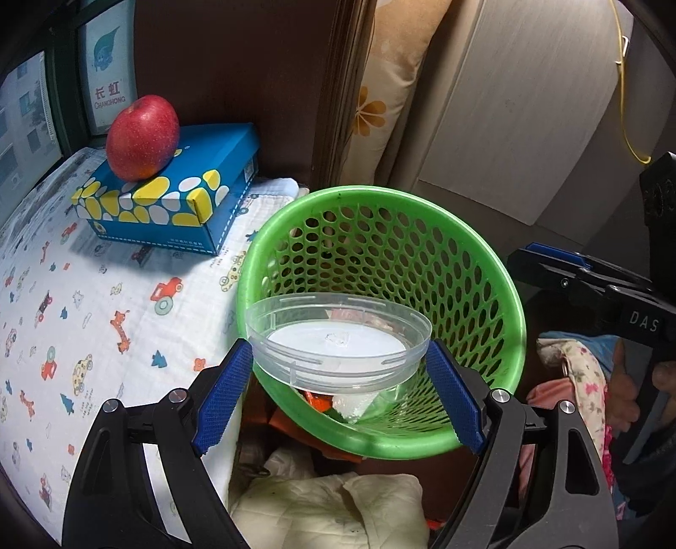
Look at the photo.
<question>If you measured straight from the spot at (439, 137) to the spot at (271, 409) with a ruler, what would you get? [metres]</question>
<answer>0.638 m</answer>
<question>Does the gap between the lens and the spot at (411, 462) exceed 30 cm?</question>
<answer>yes</answer>
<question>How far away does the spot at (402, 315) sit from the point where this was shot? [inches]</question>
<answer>5.5 in</answer>
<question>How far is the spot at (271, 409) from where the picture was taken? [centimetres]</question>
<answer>42.4 cm</answer>
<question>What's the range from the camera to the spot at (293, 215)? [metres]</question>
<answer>0.244 m</answer>
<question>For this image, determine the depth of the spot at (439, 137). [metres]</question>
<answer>0.469 m</answer>
